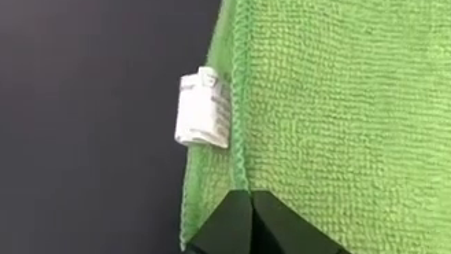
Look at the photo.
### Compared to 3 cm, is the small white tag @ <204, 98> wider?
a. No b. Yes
a. No

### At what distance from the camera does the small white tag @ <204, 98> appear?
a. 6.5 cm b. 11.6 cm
b. 11.6 cm

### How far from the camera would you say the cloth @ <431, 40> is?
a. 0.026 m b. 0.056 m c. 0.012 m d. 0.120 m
d. 0.120 m

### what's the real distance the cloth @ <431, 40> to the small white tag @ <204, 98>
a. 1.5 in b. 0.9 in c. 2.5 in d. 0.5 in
c. 2.5 in

